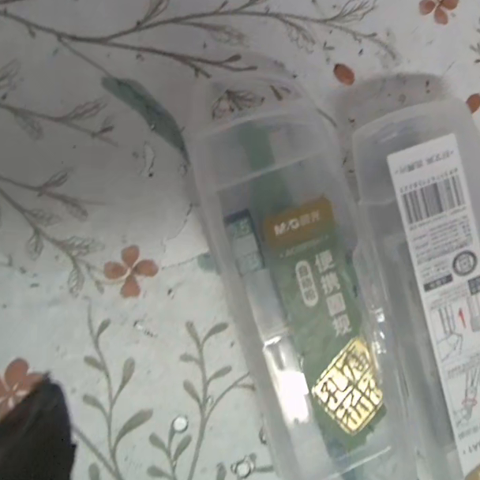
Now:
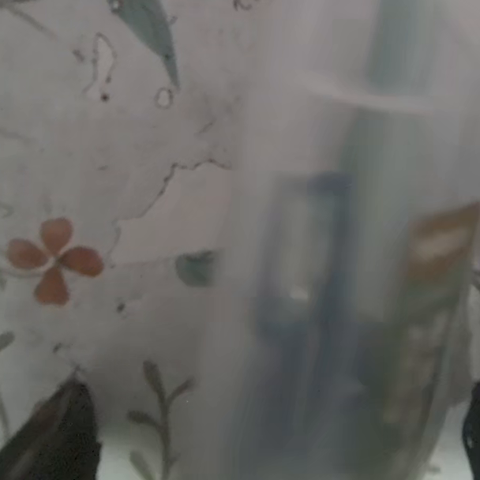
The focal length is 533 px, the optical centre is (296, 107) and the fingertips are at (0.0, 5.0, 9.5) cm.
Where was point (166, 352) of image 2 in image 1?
[199, 313]
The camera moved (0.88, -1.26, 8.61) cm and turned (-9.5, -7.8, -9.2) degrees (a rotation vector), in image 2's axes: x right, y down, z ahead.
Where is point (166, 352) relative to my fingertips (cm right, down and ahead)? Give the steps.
Same point in image 1: (199, 313)
Lens distortion: small
Corrected for the turn = (199, 313) rotated by (9.5, 7.8, 9.2) degrees = (252, 203)
Disparity in y = 203 - 352 = -149 px
Pixels from centre = 203 - 107 = 96 px
Depth = (focal length × move down - pixels from centre × move ahead) / disparity = (533 × (-1.26) - 96 × 8.61) / (-149) = (-671.58 - 826.56) / (-149) = -1498.14 / (-149) = 10.1 cm
Right of the camera ≈ -2.4 cm
Down from the camera ≈ 4.4 cm
From the fingertips = (right, down, depth) - fingertips = (-2.4, 4.4, 10.1) - (0.0, 5.0, 9.5) = (-2.4, -0.6, 0.6) cm
Would the fingertips close on that exact spot? maybe
